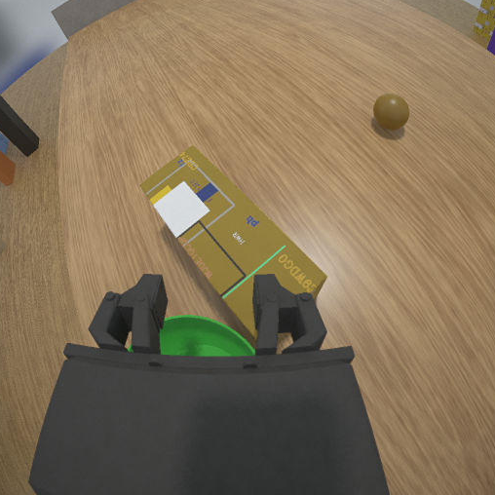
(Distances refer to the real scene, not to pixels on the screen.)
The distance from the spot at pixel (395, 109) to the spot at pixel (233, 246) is 9 inches.
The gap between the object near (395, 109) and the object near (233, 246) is 7 inches.
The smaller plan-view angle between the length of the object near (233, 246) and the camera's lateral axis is 51 deg.
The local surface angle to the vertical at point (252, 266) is 90 deg.
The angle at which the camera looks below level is 68 deg.
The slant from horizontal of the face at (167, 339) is 55 deg.
